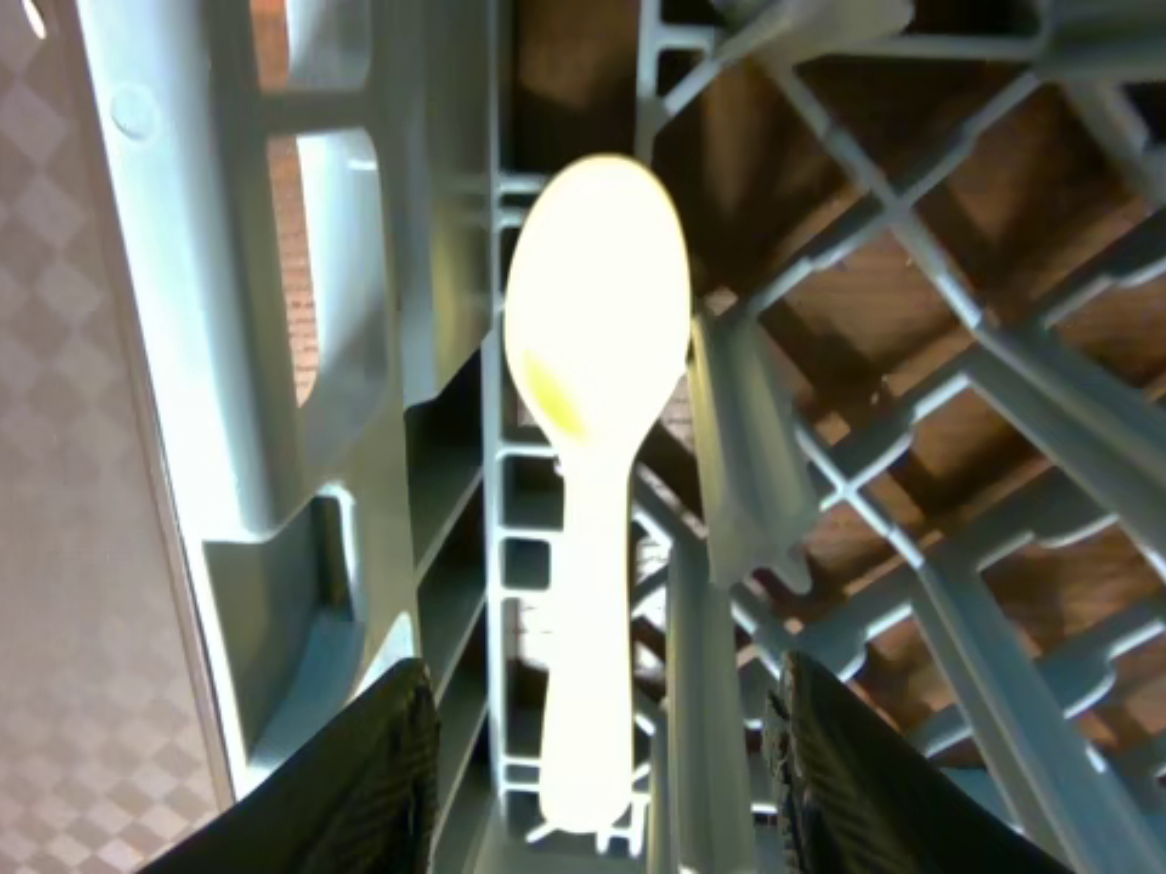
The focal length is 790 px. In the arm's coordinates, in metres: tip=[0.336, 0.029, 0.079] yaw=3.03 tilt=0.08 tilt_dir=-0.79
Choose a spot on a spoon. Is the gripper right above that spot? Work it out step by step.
Spoon: at (601, 263)
Going straight down, the gripper lands at: (612, 496)
Offset right in the image ≈ -0.002 m
Offset up in the image ≈ 0.045 m
Image right, in the arm's axes = (cos(yaw), sin(yaw)) = (cos(3.03), sin(3.03)) = (-0.994, 0.111)
Image up, in the arm's axes = (-sin(yaw), cos(yaw)) = (-0.111, -0.994)
Move = offset right · image right + offset up · image up = -0.002 · (-0.994, 0.111) + 0.045 · (-0.111, -0.994) = (-0.003, -0.045) m
New position = tip + move = (0.336, 0.029) + (-0.003, -0.045) = (0.333, -0.016) m
Length of the move = √((-0.003)² + (-0.045)²) = 0.045 m
Lined up (within 0.02 m)? 0.045 ≥ 0.02, so no
